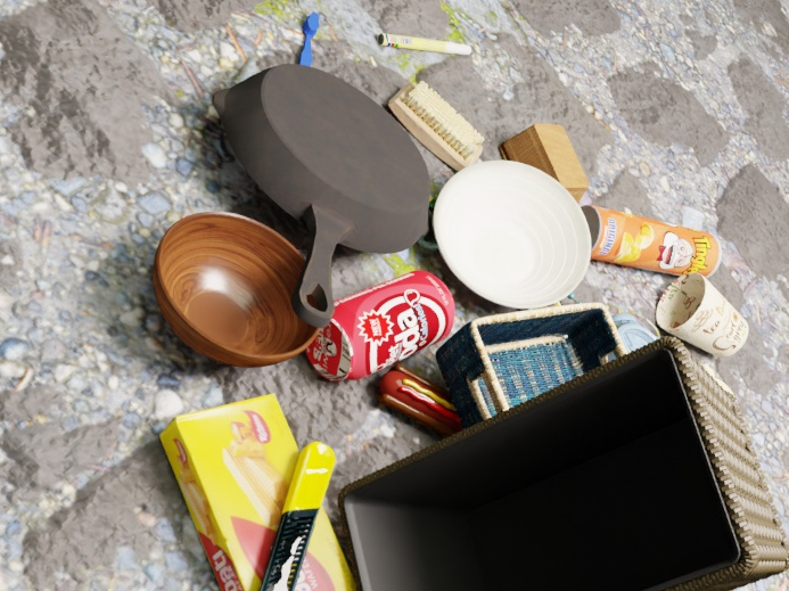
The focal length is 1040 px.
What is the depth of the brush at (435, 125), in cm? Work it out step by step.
Opposite edges: (399, 89), (476, 162)
True span across the line of sight: about 12.0 cm
Span in pixels = sqrt((476 - 399)^2 + (162 - 89)^2) = 106 px
Depth = focal length * true span / span in pixels = 1040 * 12.0 / 106 = 117.7 cm
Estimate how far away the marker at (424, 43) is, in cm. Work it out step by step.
Opposite edges: (376, 38), (472, 51)
True span across the line of sight: about 11.6 cm
Span in pixels = sqrt((472 - 376)^2 + (51 - 38)^2) = 97 px
Depth = focal length * true span / span in pixels = 1040 * 11.6 / 97 = 124.4 cm
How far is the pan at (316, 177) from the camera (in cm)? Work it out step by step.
Opposite edges: (230, 87), (325, 325)
True span across the line of sight: about 24.2 cm
Span in pixels = sqrt((325 - 230)^2 + (325 - 87)^2) = 256 px
Depth = focal length * true span / span in pixels = 1040 * 24.2 / 256 = 98.3 cm
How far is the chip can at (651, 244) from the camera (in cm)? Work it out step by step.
Opposite edges: (589, 232), (719, 258)
True span across the line of sight: about 16.6 cm
Span in pixels = sqrt((719 - 589)^2 + (258 - 232)^2) = 133 px
Depth = focal length * true span / span in pixels = 1040 * 16.6 / 133 = 129.8 cm
